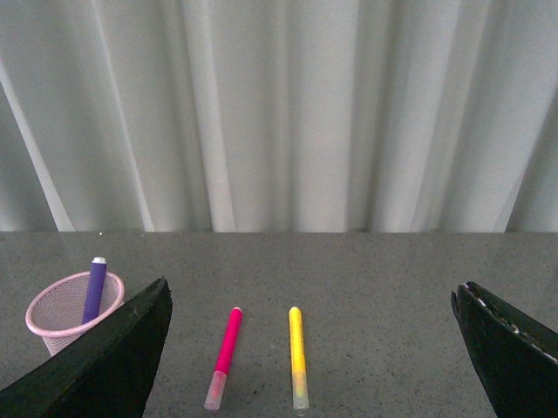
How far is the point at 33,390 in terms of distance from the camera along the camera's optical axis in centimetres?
6.0

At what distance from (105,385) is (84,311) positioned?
34.7 cm

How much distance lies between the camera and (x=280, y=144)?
609mm

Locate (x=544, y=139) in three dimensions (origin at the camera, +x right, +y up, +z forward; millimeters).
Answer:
(451, 125, 584)

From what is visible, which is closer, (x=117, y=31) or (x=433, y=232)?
(x=117, y=31)

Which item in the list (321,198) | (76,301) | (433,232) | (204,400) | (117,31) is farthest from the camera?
(433,232)

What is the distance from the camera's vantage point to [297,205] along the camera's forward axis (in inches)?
25.83

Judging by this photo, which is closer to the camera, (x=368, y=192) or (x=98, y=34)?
(x=98, y=34)

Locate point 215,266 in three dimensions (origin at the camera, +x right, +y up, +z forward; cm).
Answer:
(-10.3, -8.6, 56.4)

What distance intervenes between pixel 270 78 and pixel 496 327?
1.710 feet

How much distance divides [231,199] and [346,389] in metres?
0.36

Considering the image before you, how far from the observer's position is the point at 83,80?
0.56 metres

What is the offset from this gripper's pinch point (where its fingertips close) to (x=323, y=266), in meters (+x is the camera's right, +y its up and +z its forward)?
(0.062, -0.064, 0.457)

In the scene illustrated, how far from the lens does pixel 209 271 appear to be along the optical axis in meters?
0.55

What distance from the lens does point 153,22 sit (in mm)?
491

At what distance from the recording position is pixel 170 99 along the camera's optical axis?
557 mm

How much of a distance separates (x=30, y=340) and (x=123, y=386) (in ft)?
1.55

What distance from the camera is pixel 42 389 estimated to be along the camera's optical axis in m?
0.06

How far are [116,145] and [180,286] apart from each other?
0.28m

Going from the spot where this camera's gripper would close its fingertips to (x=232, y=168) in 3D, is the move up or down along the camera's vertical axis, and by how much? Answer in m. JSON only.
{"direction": "up", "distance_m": 0.097}

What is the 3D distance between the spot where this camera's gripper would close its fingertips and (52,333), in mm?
311

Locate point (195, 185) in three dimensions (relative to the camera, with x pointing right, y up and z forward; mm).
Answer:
(-157, 53, 653)

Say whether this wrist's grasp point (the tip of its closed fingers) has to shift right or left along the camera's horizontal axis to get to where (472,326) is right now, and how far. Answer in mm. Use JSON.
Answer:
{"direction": "right", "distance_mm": 43}

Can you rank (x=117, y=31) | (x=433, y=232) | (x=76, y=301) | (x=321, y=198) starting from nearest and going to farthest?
(x=76, y=301) < (x=117, y=31) < (x=321, y=198) < (x=433, y=232)

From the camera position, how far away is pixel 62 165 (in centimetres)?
59.9

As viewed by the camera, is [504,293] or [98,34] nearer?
[98,34]

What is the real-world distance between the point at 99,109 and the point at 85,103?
0.02 metres
